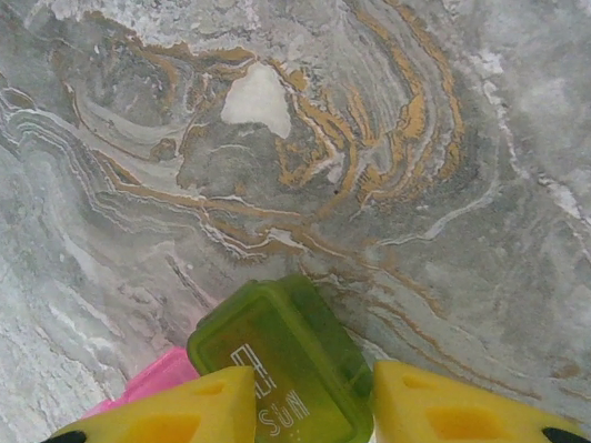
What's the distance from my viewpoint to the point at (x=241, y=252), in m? approximately 0.122 meters
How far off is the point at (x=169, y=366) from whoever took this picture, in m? approximately 0.112 meters
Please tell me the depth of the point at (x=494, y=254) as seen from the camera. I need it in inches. approximately 3.8 inches
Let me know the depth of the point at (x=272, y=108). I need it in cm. approximately 11.5 centimeters
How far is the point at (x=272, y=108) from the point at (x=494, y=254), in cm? approximately 6.6 centimeters
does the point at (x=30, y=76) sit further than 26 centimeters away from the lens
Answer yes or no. no
